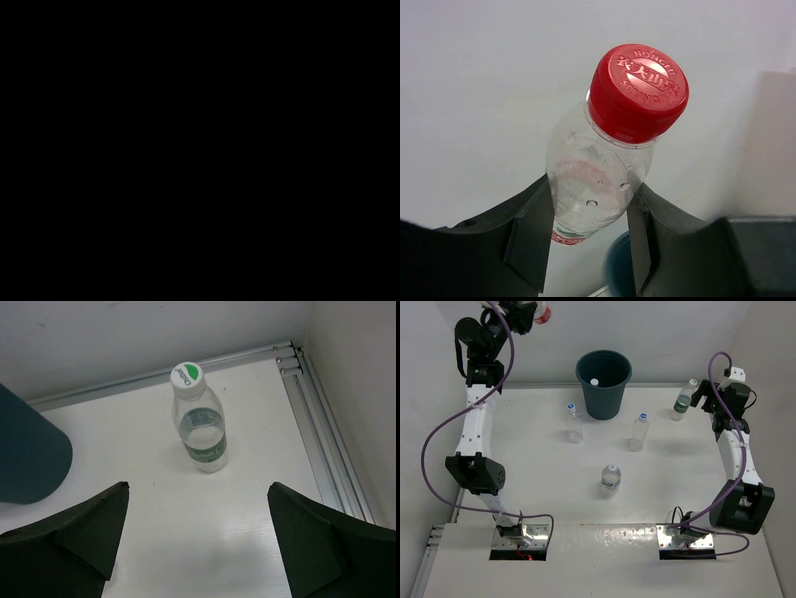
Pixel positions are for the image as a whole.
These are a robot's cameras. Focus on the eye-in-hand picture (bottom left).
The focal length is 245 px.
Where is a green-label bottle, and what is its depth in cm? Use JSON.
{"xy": [200, 424], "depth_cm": 27.4}
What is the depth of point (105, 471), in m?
0.460
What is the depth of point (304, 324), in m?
0.504
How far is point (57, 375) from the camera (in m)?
0.549
